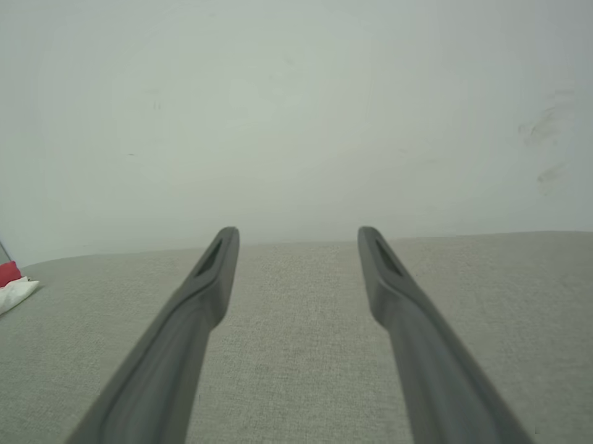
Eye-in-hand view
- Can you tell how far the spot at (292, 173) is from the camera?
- 638 millimetres
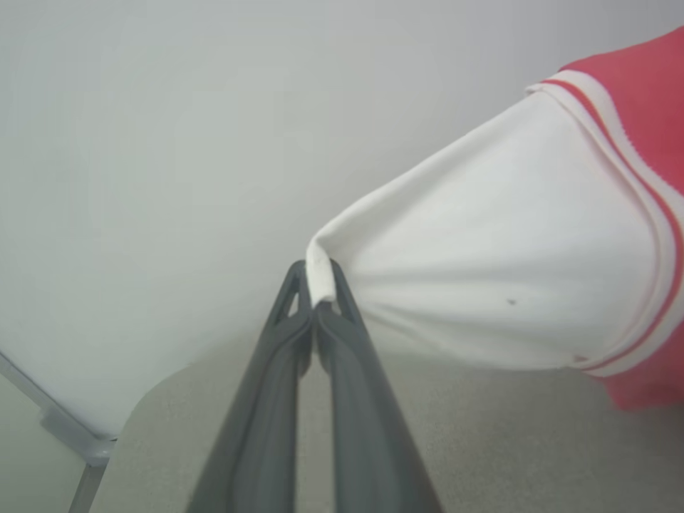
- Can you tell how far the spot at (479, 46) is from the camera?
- 492 millimetres
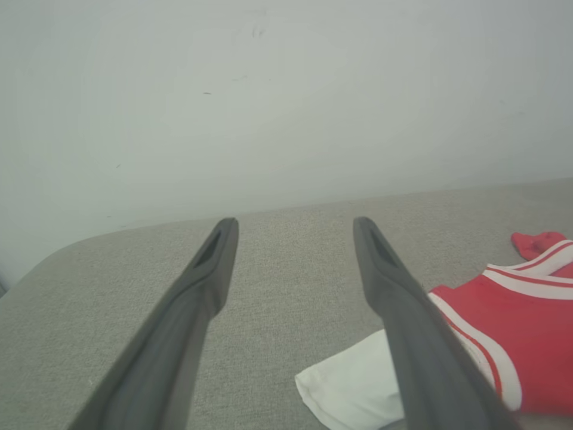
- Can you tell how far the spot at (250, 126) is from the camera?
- 570 millimetres
